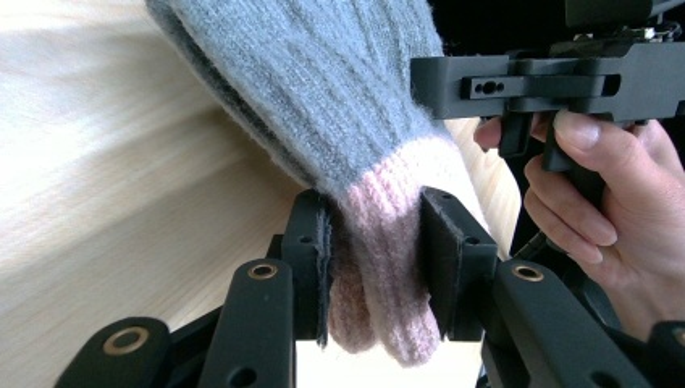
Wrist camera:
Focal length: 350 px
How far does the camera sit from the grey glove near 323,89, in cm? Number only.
9.2
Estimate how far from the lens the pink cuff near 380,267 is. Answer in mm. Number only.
90
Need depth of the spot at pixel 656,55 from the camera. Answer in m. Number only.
0.129
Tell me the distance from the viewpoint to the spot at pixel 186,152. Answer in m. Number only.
0.133
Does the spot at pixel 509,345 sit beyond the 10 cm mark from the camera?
No.
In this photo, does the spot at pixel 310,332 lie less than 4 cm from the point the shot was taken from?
No.
